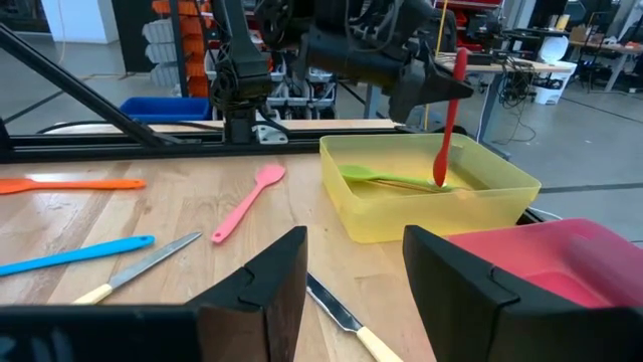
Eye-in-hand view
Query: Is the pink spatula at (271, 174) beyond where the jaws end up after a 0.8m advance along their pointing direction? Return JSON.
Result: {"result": false}
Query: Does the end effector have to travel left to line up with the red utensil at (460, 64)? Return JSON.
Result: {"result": false}
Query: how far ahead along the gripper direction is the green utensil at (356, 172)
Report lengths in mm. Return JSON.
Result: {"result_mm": 378}
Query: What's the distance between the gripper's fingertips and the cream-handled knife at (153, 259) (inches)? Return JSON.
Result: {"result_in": 11.6}
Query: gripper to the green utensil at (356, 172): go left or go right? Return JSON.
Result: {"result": "right"}
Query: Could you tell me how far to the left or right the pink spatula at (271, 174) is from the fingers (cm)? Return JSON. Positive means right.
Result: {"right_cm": -9.4}
